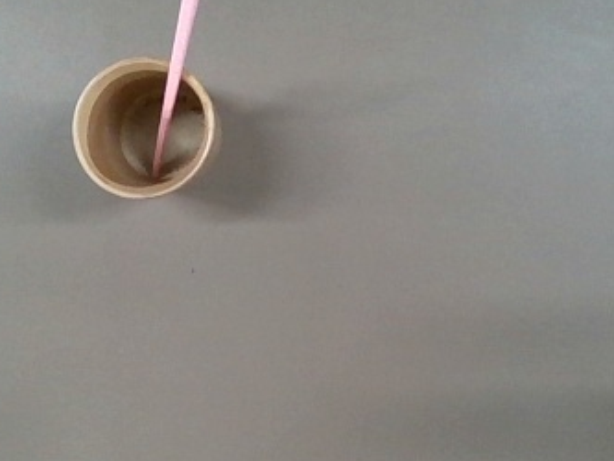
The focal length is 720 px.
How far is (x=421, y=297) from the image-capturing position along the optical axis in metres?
0.561

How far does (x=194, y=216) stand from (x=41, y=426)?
0.213 m

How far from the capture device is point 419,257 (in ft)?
1.829

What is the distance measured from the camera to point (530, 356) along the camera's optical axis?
573 mm

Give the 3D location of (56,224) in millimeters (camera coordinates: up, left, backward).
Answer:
(5, 193, -534)

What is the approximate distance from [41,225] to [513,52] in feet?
1.232

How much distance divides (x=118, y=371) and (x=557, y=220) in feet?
1.178

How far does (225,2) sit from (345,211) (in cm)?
17.6

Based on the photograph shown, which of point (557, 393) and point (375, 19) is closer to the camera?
point (375, 19)

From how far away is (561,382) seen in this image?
57.8 cm

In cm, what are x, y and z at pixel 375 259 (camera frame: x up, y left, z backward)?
(-2.3, -5.1, -55.5)

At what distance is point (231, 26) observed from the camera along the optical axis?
527 mm

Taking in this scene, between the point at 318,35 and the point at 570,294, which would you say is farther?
the point at 570,294

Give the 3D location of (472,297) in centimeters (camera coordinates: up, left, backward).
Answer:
(-5.3, -12.7, -56.4)

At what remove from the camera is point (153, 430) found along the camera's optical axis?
559 millimetres

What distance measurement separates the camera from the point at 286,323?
0.556 m

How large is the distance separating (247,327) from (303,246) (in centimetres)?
7.7

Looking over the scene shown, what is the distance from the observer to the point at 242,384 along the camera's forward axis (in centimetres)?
55.9

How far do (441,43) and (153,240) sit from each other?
258 mm

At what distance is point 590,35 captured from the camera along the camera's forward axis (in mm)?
548
